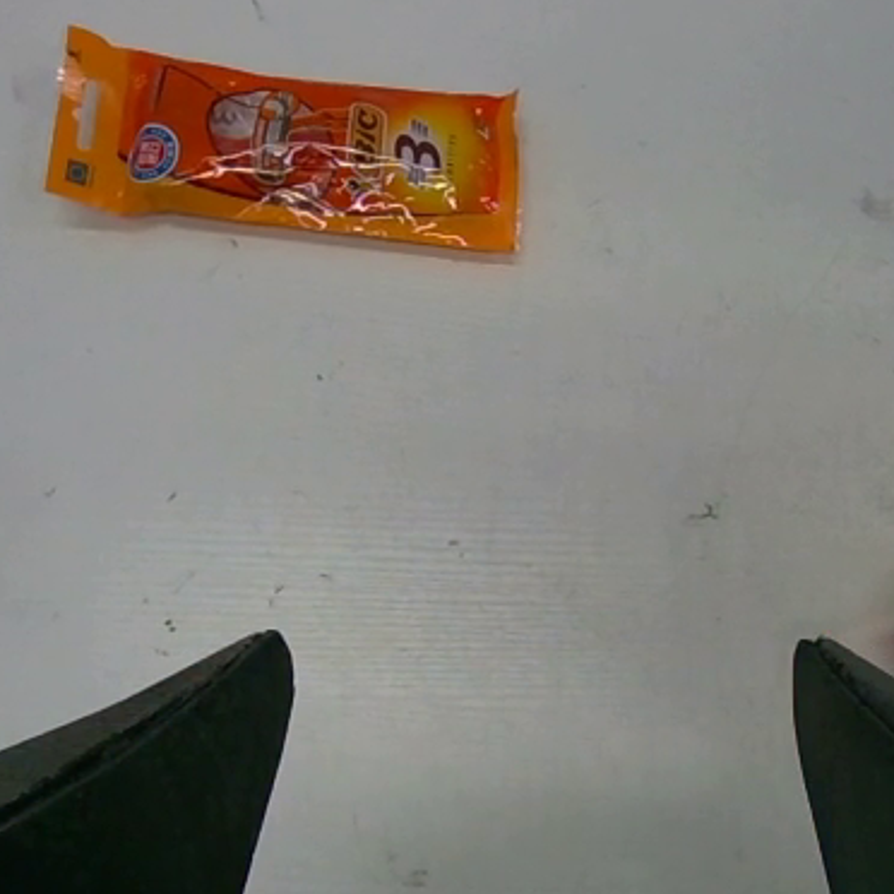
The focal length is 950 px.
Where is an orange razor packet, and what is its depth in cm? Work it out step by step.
Position in the image: (157, 135)
Opposite edges: (59, 114), (518, 184)
Apparent size = √((518 - 59)² + (184 - 114)²) = 464 px
Physical size ≈ 18.3 cm
Distance from the camera = focal length · physical size / apparent size = 950 · 18.3 / 464 = 37.5 cm
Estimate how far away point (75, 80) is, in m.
0.37
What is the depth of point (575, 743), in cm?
37.5
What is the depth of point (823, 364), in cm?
42.0
